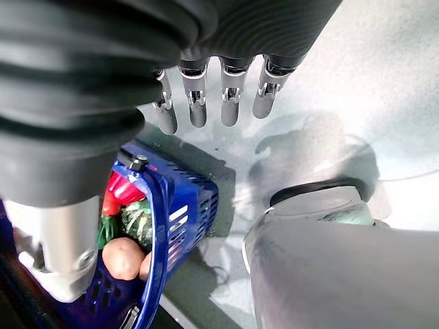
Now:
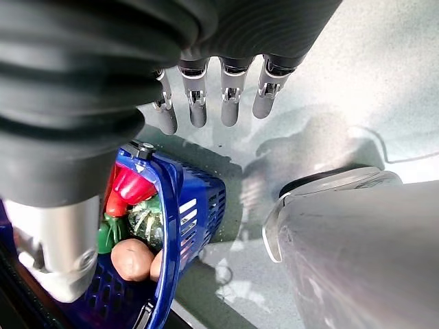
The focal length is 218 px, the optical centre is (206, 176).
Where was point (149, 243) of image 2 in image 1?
[140, 243]
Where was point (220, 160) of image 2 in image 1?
[215, 163]
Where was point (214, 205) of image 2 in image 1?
[206, 209]
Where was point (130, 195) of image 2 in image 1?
[124, 195]
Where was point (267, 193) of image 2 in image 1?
[258, 199]
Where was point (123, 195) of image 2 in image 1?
[117, 195]
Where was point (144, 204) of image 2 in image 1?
[137, 204]
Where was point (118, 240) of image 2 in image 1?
[110, 238]
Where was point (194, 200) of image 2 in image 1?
[185, 207]
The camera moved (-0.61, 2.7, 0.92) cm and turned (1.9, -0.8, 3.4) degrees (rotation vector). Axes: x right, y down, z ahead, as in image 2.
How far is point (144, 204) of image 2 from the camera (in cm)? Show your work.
In image 1: (137, 204)
Lens distortion: small
Without the rotation = (137, 204) rotated by (-1.9, 0.8, -3.4) degrees = (142, 215)
Disparity in y = 215 - 204 = 11 px
Pixels from centre = 215 - 176 = 39 px
Depth = (focal length * move down - pixels from centre * move ahead) / disparity = (218 * 2.7 - 39 * 0.92) / 11 = (588.6 - 35.88) / 11 = 552.72 / 11 = 50.2 cm
